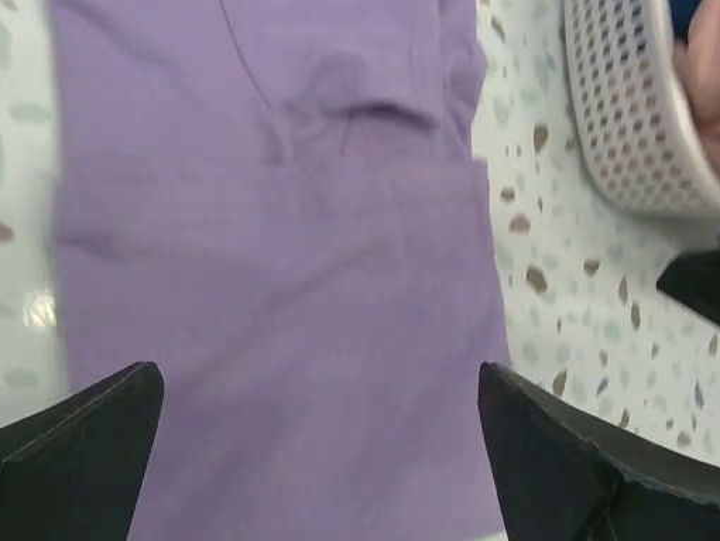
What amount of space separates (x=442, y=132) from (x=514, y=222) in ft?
0.253

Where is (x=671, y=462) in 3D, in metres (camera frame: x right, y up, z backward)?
(0.047, -0.029, -0.082)

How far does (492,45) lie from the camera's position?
377mm

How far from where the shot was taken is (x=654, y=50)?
330 millimetres

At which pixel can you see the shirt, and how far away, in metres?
(283,225), 0.270 metres

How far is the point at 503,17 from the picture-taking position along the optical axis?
38.8 centimetres

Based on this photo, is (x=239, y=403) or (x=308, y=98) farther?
(x=308, y=98)

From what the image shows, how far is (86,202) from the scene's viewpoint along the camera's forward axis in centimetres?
22.3

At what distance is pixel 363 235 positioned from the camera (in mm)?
295

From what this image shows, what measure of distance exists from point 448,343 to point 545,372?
85 millimetres

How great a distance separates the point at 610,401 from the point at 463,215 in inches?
7.01

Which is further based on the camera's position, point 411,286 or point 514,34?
point 514,34

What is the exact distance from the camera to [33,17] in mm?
222

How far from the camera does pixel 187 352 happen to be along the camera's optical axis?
23.5 centimetres

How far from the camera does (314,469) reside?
25.9cm

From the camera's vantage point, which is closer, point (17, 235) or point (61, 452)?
point (61, 452)

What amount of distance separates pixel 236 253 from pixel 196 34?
0.347 ft

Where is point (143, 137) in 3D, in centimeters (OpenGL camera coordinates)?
(-9.5, 5.8, -23.9)
